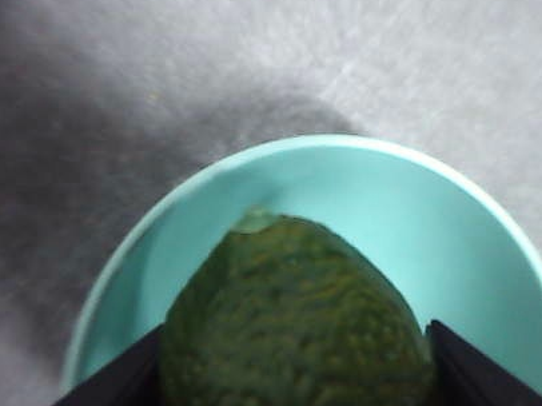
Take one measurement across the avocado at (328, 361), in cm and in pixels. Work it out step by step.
Physical size ~ 4.5 cm
Edge pixels: (160, 361), (433, 361)
Size in pixels = 433 - 160 = 273 px
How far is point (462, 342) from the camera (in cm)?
10.9
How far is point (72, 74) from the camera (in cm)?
18.8
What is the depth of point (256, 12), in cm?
20.4
